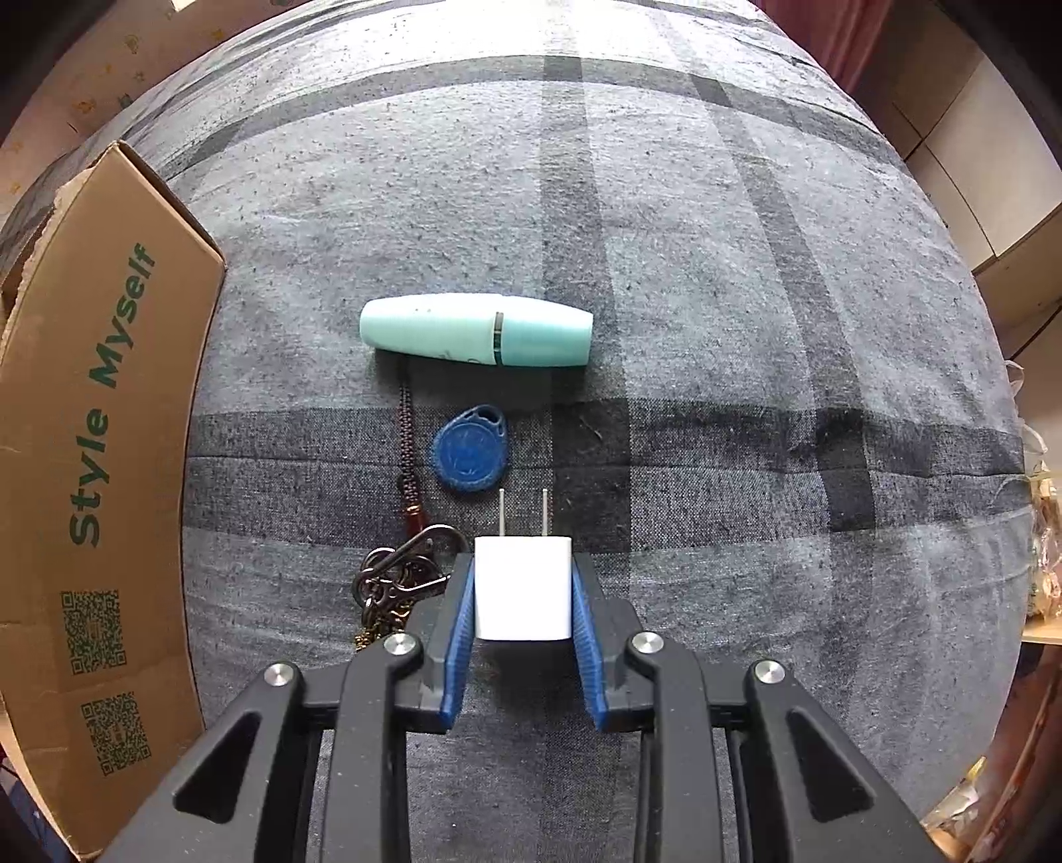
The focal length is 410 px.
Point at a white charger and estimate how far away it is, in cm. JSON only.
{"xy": [522, 576], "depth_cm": 10.6}
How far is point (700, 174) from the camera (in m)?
0.17
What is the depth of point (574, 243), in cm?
15.8
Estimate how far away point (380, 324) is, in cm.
13.9
